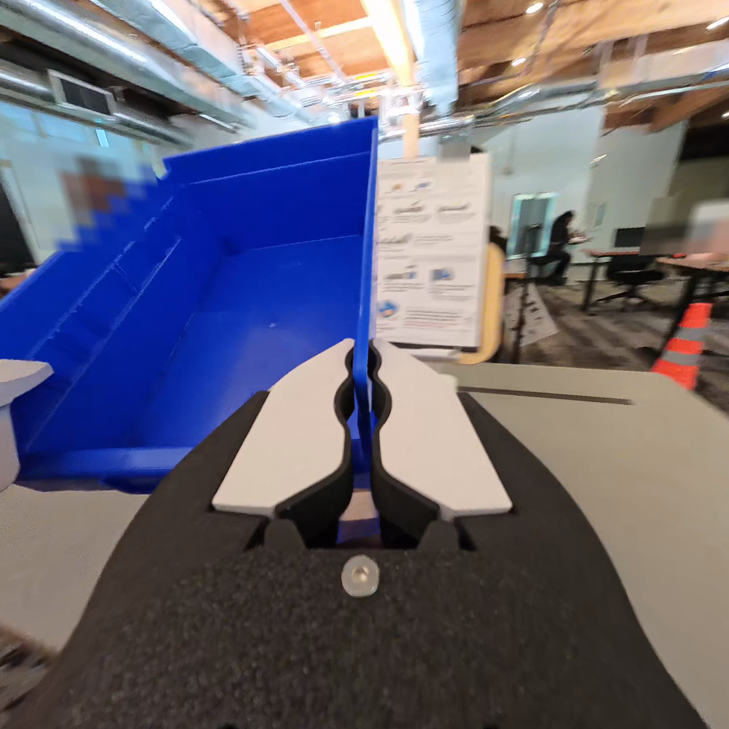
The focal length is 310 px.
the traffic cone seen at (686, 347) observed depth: 1445 mm
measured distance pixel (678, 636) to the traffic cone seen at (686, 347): 1749 mm
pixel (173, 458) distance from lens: 138 mm
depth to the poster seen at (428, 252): 597 mm
